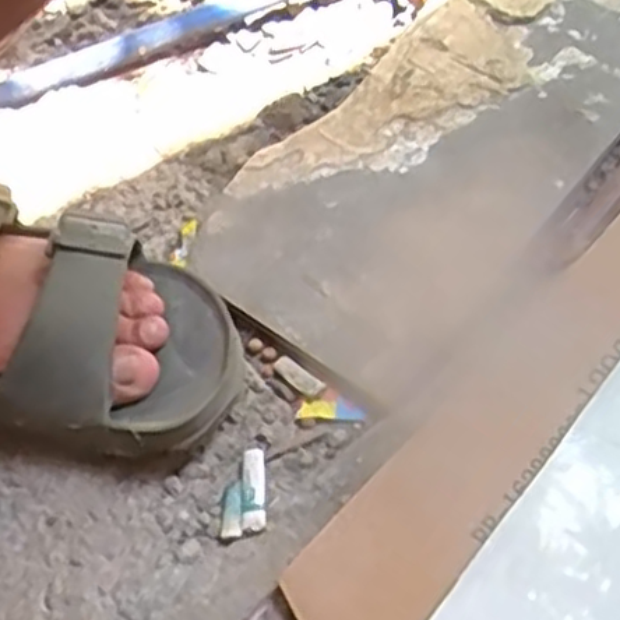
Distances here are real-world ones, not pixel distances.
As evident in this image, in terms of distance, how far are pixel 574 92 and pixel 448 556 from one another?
0.33 m

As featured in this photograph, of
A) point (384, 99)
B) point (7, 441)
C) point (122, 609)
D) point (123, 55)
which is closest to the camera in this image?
point (122, 609)

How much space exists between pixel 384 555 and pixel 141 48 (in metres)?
0.43

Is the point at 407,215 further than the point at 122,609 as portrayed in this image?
Yes

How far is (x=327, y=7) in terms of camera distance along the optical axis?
69.1 cm

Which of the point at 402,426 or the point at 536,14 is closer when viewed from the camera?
the point at 402,426

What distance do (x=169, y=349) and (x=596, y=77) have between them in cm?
33.0

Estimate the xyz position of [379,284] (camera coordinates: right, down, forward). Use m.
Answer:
(0.039, -0.015, 0.493)

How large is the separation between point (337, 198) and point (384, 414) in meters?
0.15

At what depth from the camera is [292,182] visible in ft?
1.77

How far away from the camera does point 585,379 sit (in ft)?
1.37

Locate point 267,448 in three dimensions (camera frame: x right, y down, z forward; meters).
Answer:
(-0.021, 0.069, 0.447)

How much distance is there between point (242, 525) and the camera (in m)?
0.42

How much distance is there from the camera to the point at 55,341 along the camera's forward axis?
42.7cm

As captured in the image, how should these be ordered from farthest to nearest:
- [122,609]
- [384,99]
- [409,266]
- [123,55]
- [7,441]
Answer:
[123,55] > [384,99] > [409,266] > [7,441] > [122,609]

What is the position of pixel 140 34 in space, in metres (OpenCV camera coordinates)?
(-0.126, -0.205, 0.645)

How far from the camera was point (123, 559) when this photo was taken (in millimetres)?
415

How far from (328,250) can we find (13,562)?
225 millimetres

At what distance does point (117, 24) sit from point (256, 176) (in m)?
0.26

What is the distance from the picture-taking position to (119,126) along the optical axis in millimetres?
617

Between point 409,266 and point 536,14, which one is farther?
point 536,14

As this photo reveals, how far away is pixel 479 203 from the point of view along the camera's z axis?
52.8cm

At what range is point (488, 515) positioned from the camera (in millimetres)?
385
